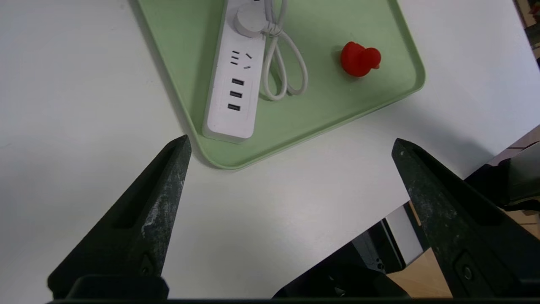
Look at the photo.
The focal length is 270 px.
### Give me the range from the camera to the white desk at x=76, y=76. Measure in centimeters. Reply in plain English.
It's roughly 25.4 cm from the lens.

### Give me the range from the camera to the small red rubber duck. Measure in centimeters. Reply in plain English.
It's roughly 35.9 cm from the lens.

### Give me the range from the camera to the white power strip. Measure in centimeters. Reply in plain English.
It's roughly 27.9 cm from the lens.

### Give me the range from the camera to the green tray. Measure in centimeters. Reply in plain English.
It's roughly 39.7 cm from the lens.

